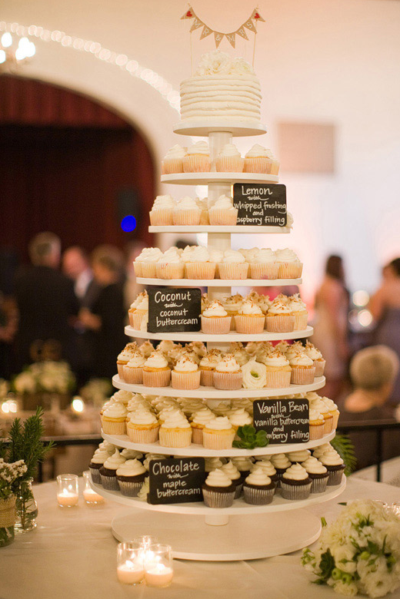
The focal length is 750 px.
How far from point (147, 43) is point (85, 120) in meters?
1.74

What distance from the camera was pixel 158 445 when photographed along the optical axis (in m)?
2.77

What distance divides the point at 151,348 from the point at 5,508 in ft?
2.80

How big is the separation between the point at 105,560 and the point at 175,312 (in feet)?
3.04

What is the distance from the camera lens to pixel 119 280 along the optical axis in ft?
26.6

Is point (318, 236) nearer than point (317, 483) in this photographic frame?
No

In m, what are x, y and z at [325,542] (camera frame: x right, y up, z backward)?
(0.41, -0.80, -2.47)

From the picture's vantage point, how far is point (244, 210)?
2.90 meters

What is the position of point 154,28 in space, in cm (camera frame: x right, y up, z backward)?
(-51, 300, -823)

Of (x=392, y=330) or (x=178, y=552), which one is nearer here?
(x=178, y=552)

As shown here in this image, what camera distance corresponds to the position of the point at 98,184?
12.9m

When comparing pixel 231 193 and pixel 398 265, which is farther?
pixel 398 265

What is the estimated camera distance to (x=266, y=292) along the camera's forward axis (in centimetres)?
785

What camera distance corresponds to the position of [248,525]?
9.92 feet

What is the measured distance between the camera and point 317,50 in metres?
8.86

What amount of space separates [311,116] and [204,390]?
694 cm

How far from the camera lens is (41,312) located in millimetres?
6840

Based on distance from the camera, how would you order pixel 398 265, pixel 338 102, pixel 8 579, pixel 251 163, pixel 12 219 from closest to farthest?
pixel 8 579
pixel 251 163
pixel 398 265
pixel 338 102
pixel 12 219

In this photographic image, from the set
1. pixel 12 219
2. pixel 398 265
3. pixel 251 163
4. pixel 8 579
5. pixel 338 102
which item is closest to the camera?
pixel 8 579

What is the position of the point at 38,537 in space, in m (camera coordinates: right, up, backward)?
(-0.62, -0.91, -2.89)

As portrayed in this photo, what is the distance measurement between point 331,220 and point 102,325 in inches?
149

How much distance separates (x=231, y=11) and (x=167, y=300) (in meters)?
6.48

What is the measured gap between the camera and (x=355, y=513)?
8.10ft
